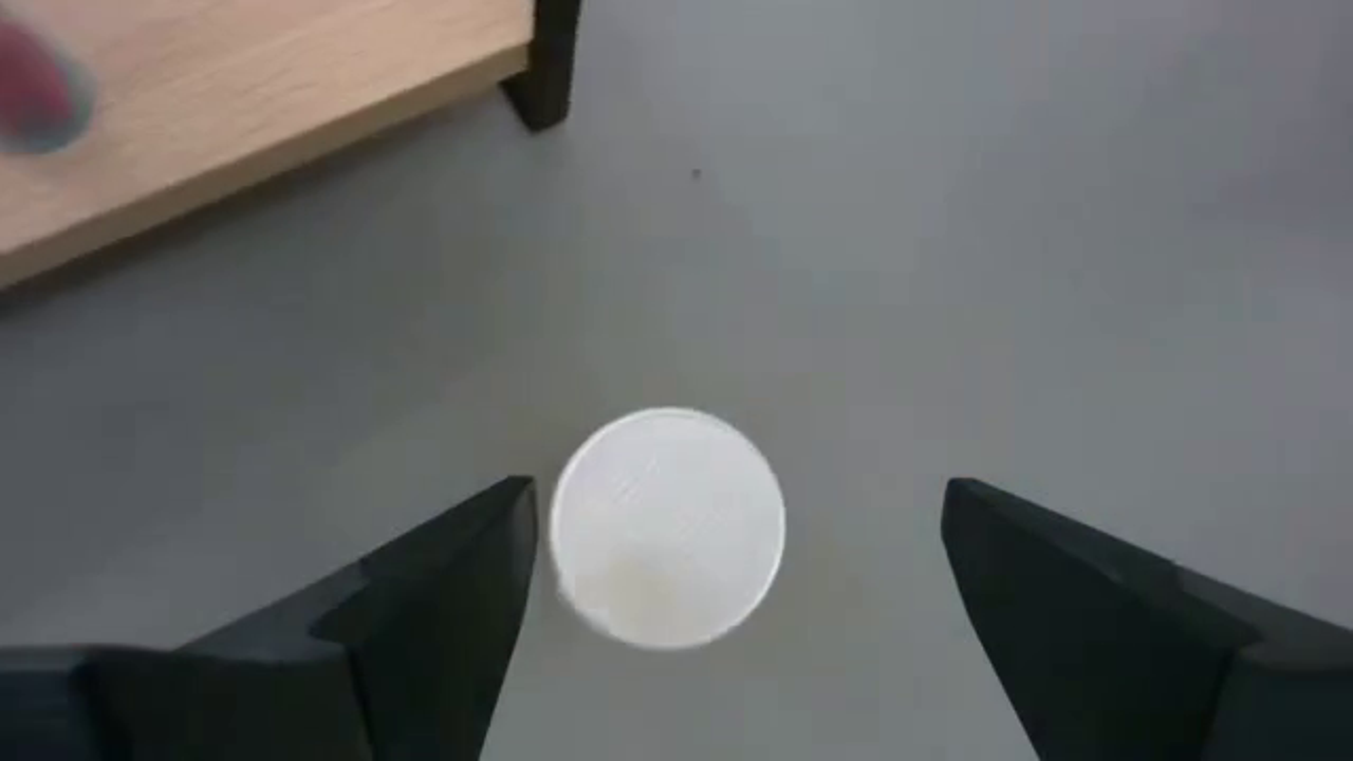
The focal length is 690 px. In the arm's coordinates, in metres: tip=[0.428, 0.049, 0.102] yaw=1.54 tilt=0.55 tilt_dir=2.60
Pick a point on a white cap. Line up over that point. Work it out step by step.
White cap: pixel (671, 525)
Spot straight below the gripper: (692, 500)
Gap right in the image ≈ -0.004 m
Gap up in the image ≈ -0.005 m
Image right, in the arm's axes = (cos(yaw), sin(yaw)) = (cos(1.54), sin(1.54)) = (0.031, 1.000)
Image up, in the arm's axes = (-sin(yaw), cos(yaw)) = (-1.000, 0.031)
Move = gap right × image right + gap up × image up = -0.004 × (0.031, 1.000) + (-0.005) × (-1.000, 0.031) = (0.005, -0.004) m
Target = tip + move = (0.428, 0.049) + (0.005, -0.004) = (0.433, 0.045) m
Length of the move = √(0.005² + (-0.004)²) = 0.006 m
Lined up before the move (within 0.02 m)? 0.006 < 0.02, so yes
